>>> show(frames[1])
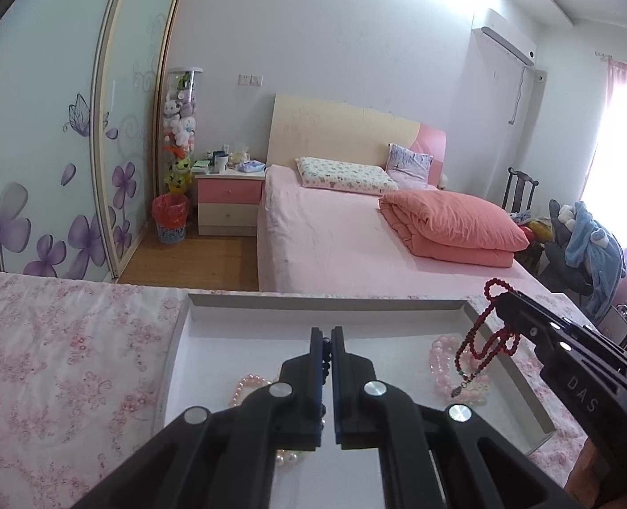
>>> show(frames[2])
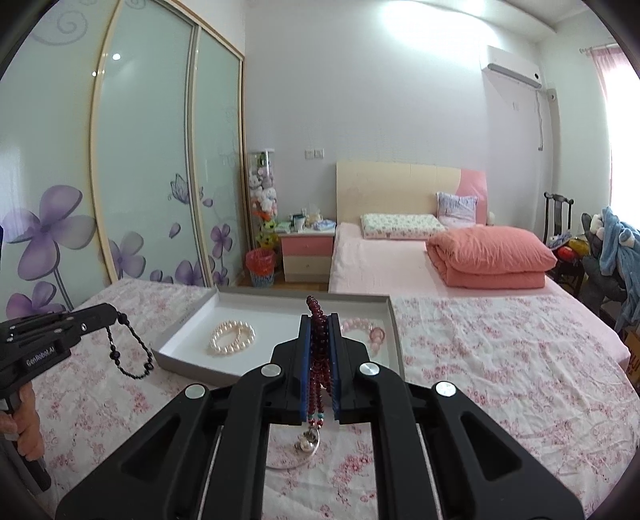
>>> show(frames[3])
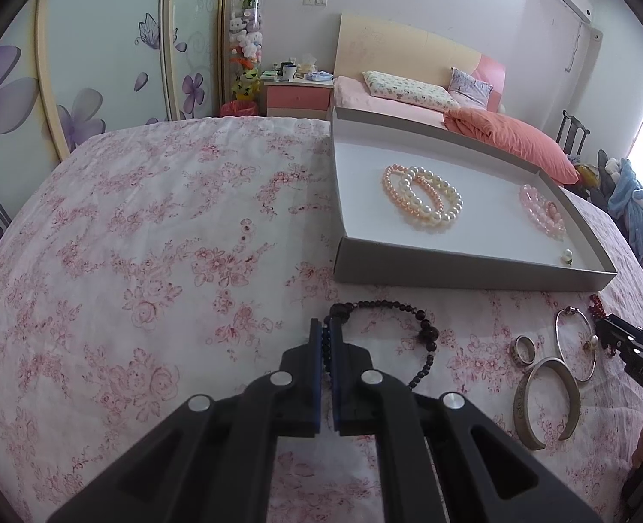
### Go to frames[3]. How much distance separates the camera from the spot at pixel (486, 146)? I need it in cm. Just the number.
27.3

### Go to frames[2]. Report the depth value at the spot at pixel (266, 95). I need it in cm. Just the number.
195.4

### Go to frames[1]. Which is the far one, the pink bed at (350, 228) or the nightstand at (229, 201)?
nightstand

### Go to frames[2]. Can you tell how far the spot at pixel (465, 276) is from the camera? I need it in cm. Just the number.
105.3

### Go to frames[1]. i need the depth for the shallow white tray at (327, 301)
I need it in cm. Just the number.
27.3

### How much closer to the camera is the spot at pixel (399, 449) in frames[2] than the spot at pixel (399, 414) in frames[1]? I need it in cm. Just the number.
2.1

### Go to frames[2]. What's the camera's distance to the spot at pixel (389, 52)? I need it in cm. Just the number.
166.8

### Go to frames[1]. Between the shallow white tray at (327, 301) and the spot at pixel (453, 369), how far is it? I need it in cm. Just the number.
15.4

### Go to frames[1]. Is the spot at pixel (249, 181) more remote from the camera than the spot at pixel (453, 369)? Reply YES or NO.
YES

